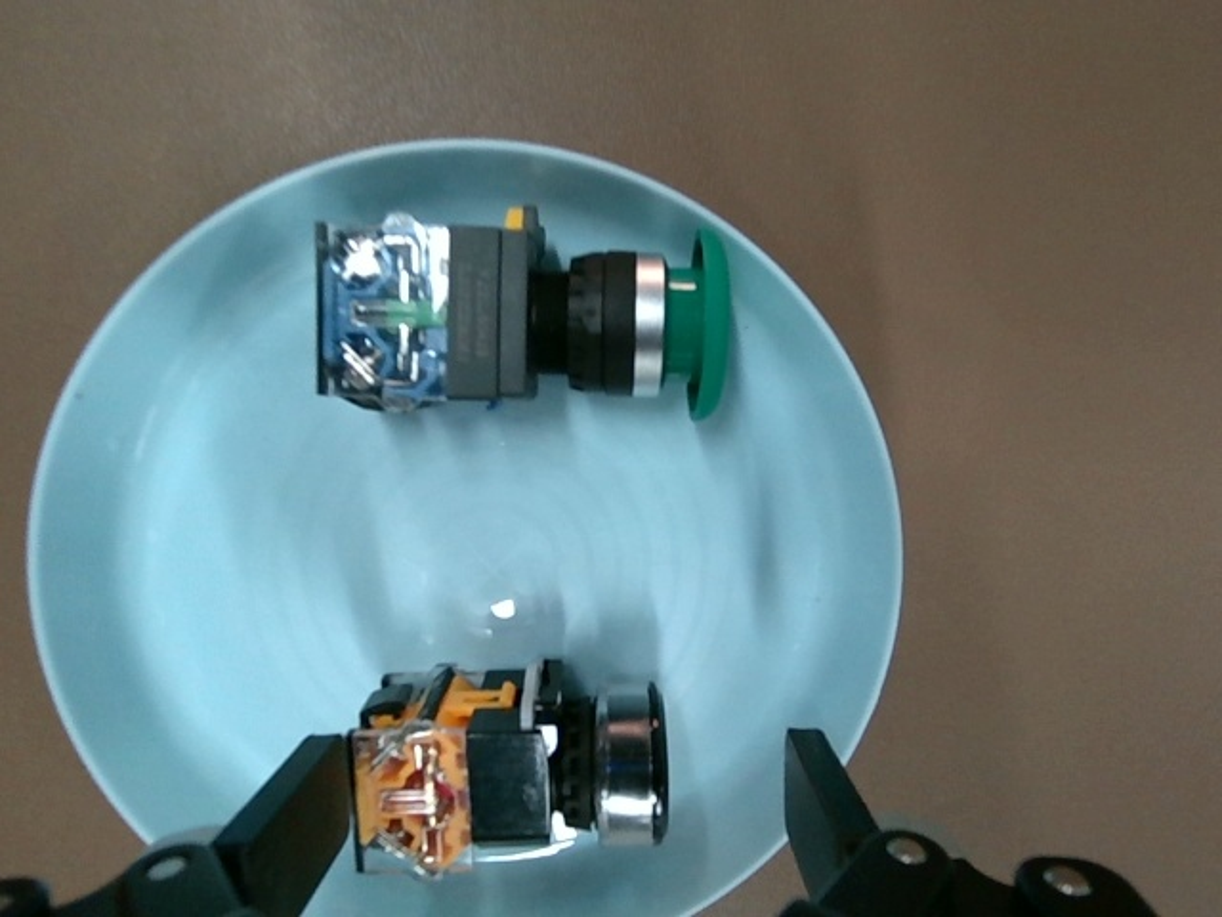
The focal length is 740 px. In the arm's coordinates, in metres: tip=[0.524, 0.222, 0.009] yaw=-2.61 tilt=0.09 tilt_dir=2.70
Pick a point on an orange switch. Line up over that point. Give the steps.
Orange switch: pixel (501, 772)
Spot straight below the gripper: (570, 746)
Offset right in the picture ≈ -0.014 m
Offset up in the picture ≈ 0.001 m
Picture right, in the arm's axes = (cos(yaw), sin(yaw)) = (cos(-2.61), sin(-2.61)) = (-0.862, -0.507)
Picture up, in the arm's axes = (-sin(yaw), cos(yaw)) = (0.507, -0.862)
Move = offset right × picture right + offset up × picture up = -0.014 × (-0.862, -0.507) + 0.001 × (0.507, -0.862) = (0.013, 0.006) m
New position = tip + move = (0.524, 0.222) + (0.013, 0.006) = (0.537, 0.228) m
Distance to move = √(0.013² + 0.006²) = 0.014 m
Lined up before moving (within 0.02 m)? 0.014 < 0.02, so yes
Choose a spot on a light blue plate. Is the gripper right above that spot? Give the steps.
Light blue plate: pixel (172, 553)
Spot straight below the gripper: (570, 746)
Offset right in the picture ≈ -0.091 m
Offset up in the picture ≈ 0.042 m
Picture right, in the arm's axes = (cos(yaw), sin(yaw)) = (cos(-2.61), sin(-2.61)) = (-0.862, -0.507)
Picture up, in the arm's axes = (-sin(yaw), cos(yaw)) = (0.507, -0.862)
Move = offset right × picture right + offset up × picture up = -0.091 × (-0.862, -0.507) + 0.042 × (0.507, -0.862) = (0.100, 0.010) m
New position = tip + move = (0.524, 0.222) + (0.100, 0.010) = (0.624, 0.232) m
Distance to move = √(0.100² + 0.010²) = 0.100 m
Lined up (within 0.02 m)? 0.100 ≥ 0.02, so no
